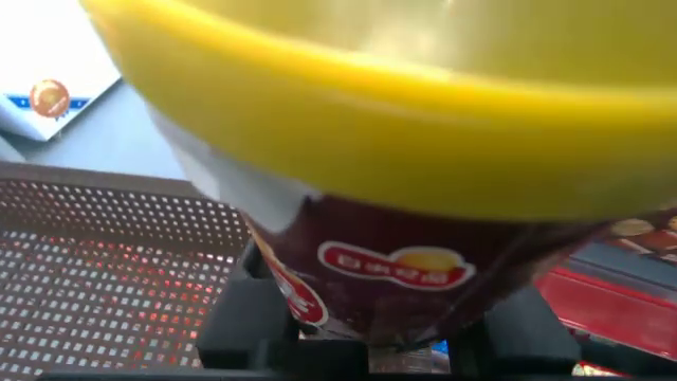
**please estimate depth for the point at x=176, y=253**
Close to 349 millimetres.

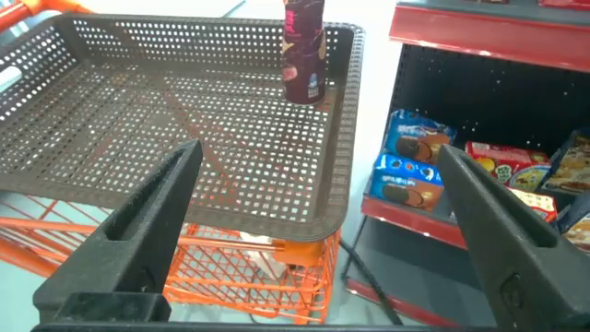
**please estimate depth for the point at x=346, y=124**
Close to 303 millimetres.

